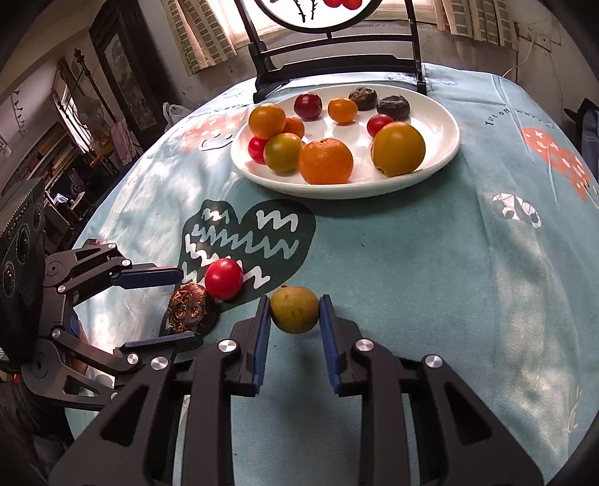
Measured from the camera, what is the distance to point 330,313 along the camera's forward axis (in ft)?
0.337

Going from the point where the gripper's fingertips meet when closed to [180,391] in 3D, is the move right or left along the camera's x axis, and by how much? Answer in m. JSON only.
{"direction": "left", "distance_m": 0.043}

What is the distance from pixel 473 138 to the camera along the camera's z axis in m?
0.179

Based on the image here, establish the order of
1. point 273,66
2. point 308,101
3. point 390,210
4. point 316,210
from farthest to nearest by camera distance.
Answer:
point 273,66, point 308,101, point 316,210, point 390,210

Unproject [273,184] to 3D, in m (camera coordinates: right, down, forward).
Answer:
(-0.017, -0.045, 0.171)

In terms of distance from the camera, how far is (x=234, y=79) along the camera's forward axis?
106.5 centimetres

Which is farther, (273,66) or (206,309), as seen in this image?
(273,66)

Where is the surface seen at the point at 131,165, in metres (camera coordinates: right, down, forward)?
(-1.434, -0.680, 1.537)

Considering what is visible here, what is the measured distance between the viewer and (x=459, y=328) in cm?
10.4

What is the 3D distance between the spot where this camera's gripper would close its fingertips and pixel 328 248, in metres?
0.054

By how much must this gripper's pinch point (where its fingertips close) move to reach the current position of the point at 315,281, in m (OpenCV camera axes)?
(0.012, -0.011, 0.025)

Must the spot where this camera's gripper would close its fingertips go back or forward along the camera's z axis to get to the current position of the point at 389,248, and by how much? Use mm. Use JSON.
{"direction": "forward", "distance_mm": 22}

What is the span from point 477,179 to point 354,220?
0.394ft

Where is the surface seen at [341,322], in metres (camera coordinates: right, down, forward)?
(0.020, 0.035, 0.097)

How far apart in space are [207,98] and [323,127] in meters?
1.422

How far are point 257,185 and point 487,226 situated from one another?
0.710 feet

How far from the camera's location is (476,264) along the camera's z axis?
0.398 feet

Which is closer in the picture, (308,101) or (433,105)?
(433,105)

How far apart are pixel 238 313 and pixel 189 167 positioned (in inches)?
10.52

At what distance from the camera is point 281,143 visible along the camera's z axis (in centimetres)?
20.1

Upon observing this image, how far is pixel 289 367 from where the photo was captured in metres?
0.124

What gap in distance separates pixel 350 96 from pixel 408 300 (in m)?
0.286

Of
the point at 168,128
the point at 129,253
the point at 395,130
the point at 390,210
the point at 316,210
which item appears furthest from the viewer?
the point at 168,128

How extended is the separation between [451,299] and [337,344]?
88 millimetres

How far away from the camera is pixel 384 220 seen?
0.547 ft

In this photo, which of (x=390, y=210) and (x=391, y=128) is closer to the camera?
(x=391, y=128)

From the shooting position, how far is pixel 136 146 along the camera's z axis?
151.6 cm
